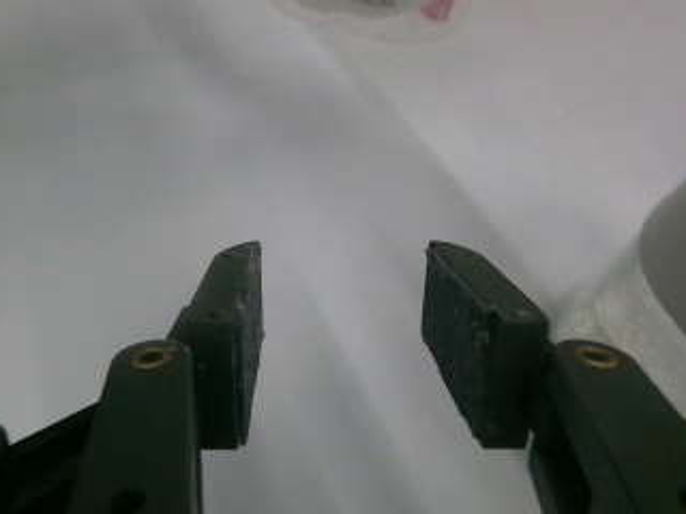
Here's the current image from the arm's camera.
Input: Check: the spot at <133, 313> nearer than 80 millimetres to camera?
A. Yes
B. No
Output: B.
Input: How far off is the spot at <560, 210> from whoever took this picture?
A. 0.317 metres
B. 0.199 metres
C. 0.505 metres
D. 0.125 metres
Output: B.
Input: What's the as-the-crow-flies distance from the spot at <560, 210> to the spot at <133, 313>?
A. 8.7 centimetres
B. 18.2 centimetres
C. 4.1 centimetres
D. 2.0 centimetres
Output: B.
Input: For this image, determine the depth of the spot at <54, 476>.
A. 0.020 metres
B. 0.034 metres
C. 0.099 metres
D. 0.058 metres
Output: D.
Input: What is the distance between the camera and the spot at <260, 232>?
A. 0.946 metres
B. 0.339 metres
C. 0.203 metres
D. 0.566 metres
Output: C.
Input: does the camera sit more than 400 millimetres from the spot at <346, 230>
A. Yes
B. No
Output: B.
